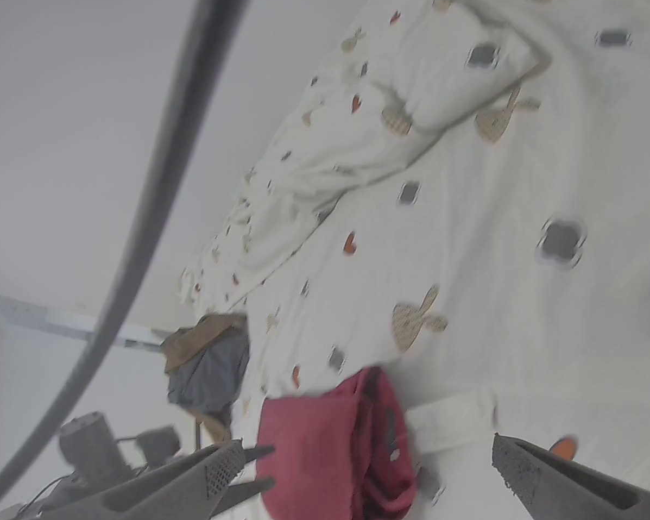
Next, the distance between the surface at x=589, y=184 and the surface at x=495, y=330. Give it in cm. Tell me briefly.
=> My estimate is 16.1 cm.
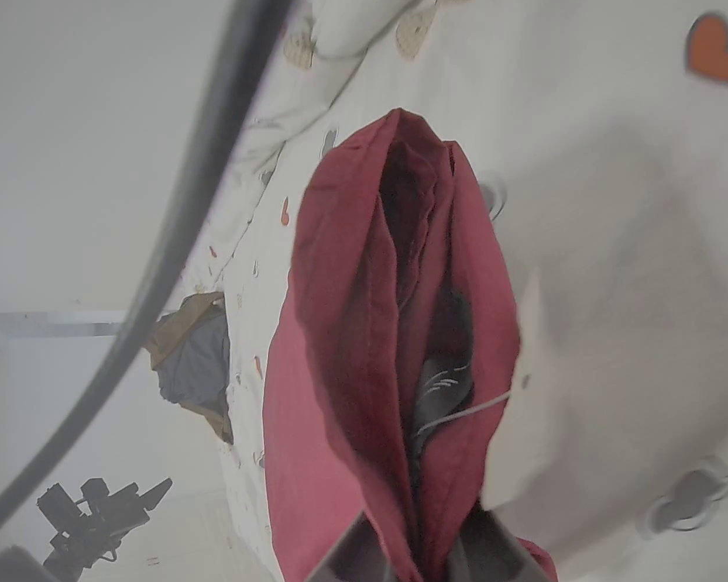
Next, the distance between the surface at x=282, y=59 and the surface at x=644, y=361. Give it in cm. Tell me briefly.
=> My estimate is 40.6 cm.
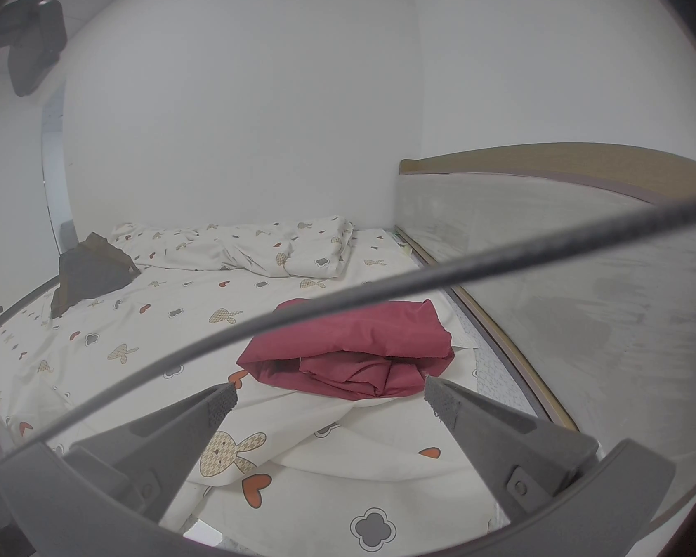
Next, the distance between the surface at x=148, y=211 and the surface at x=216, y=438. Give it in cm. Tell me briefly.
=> My estimate is 169.7 cm.
